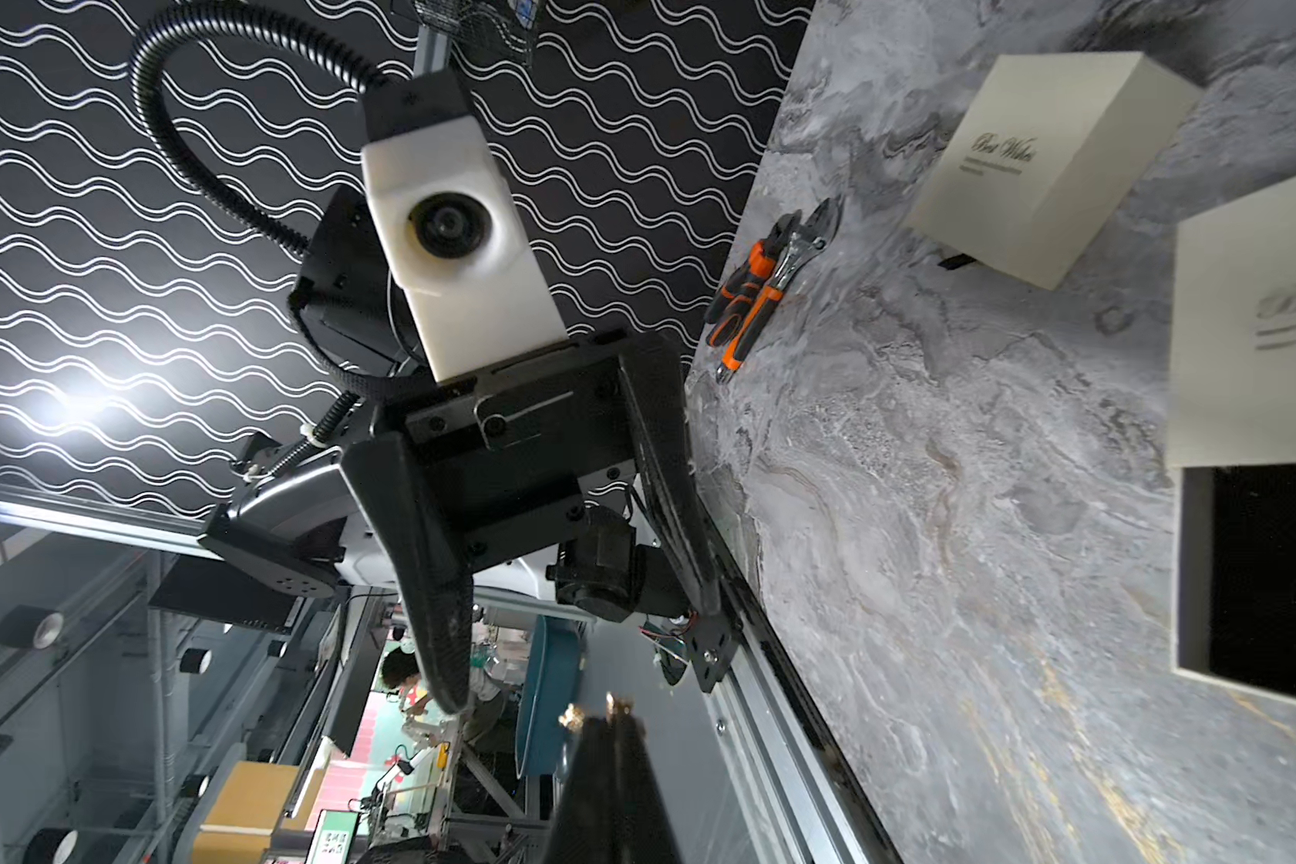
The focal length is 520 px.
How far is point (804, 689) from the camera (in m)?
0.37
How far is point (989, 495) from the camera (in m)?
0.25
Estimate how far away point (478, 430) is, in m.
0.18
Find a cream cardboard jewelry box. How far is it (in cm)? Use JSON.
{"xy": [1065, 129], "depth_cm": 21.8}
